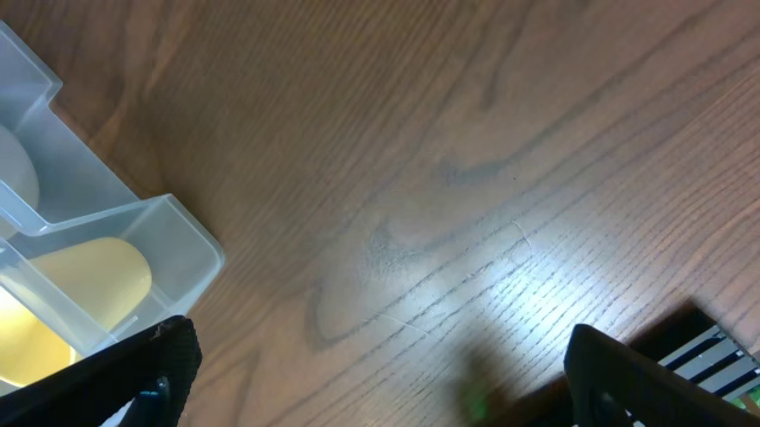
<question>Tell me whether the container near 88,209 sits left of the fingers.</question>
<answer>Yes.</answer>
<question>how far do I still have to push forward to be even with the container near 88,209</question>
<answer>0.195 m.</answer>
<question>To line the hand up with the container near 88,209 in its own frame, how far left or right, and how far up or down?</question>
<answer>0.224 m to the left, then 0.049 m down.</answer>
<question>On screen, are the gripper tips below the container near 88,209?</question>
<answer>Yes.</answer>
